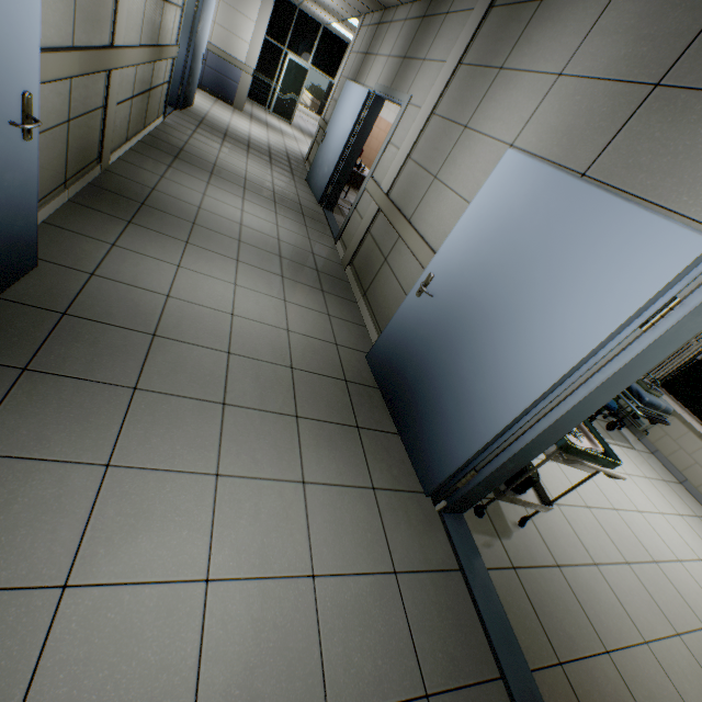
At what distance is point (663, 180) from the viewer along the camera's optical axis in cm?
173

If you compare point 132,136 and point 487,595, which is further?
point 132,136

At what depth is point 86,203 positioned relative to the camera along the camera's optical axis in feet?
10.4

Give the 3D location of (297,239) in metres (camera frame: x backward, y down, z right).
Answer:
(-5.01, -1.59, -0.76)

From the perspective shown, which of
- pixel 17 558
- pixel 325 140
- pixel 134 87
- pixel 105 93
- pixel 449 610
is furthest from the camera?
pixel 325 140

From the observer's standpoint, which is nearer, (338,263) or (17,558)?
(17,558)

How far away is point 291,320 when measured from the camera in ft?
11.0

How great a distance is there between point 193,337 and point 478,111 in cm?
317

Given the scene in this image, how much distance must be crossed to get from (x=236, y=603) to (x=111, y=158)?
4608 mm

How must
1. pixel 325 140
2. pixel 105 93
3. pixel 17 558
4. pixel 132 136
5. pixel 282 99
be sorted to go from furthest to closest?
pixel 282 99 > pixel 325 140 > pixel 132 136 > pixel 105 93 > pixel 17 558

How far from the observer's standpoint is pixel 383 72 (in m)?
5.73

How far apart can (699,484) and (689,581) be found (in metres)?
2.40

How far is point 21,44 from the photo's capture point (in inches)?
61.3

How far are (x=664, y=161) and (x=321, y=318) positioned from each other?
2738 mm

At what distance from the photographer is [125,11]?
314 cm

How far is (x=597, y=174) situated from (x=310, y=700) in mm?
2945

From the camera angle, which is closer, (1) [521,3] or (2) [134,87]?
(1) [521,3]

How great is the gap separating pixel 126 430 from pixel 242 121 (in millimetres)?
10498

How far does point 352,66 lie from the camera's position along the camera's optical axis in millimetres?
7586

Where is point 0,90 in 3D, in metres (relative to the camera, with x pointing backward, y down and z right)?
(-1.53, -1.14, -1.53)

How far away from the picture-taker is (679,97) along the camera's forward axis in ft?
5.75

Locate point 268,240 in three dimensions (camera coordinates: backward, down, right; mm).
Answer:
(-4480, -1407, -1057)

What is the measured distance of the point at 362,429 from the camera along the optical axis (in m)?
2.70
